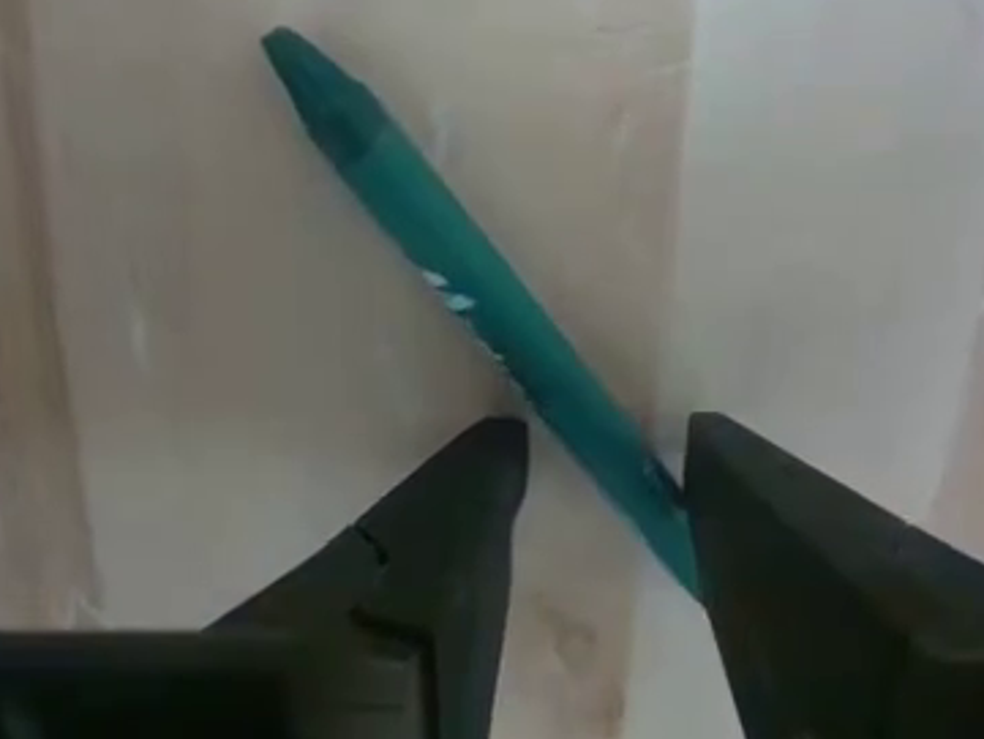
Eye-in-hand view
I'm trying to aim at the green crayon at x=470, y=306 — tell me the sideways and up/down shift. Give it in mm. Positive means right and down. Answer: (-15, -22)
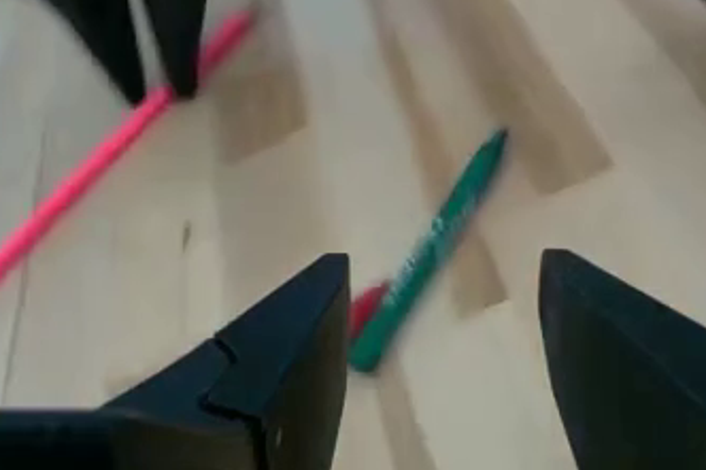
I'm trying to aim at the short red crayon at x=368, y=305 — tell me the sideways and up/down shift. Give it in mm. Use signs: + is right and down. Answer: (-15, +54)
